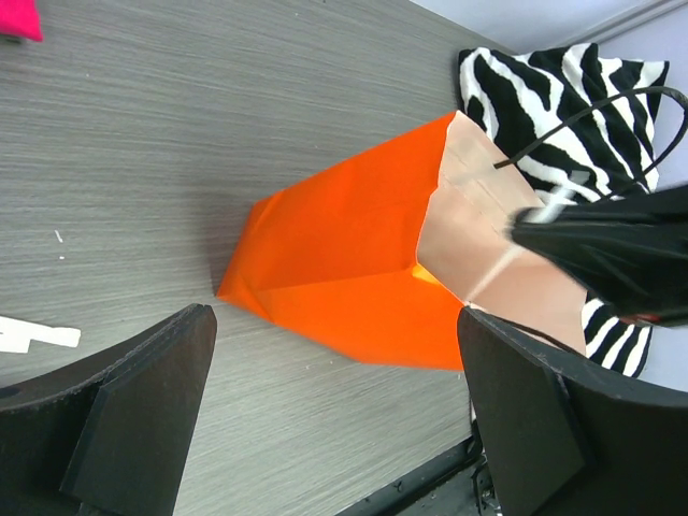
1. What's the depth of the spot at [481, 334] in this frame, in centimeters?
approximately 12.4 centimeters
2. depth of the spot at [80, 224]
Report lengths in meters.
approximately 0.354 meters
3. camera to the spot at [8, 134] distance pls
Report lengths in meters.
approximately 0.328 meters
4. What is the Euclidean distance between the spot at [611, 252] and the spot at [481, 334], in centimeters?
approximately 15.1 centimeters
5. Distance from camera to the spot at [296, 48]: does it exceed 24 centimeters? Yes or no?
yes
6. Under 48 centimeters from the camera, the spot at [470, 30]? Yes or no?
no
